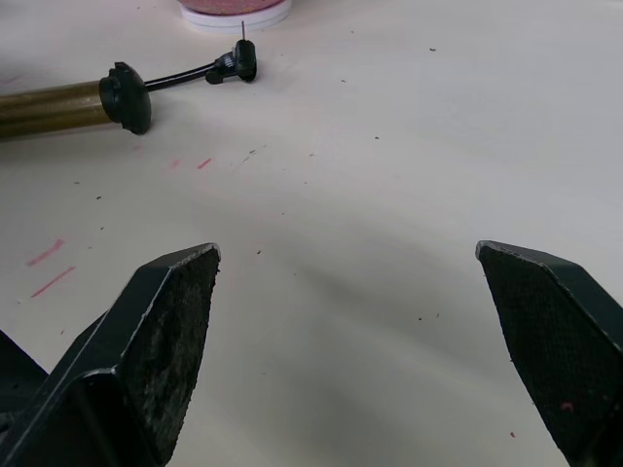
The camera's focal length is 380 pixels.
Prompt: Which is at less depth: the surface at (24, 325) or the surface at (562, 340)?
Response: surface at (562, 340)

Prompt: Please determine how far apart the surface at (377, 256) and the surface at (24, 325) are. Report lengths in cm. Digits only.
Response: 15.6

Prompt: Which one is deeper in the image, the surface at (70, 123) or the surface at (421, 335)?
Response: surface at (70, 123)

Prompt: Is it the surface at (377, 256) or the surface at (224, 66) that's farther from the camera?
Response: surface at (224, 66)

Prompt: What depth does the camera see the surface at (286, 214) at in cm? Digits only.
Response: 19.4

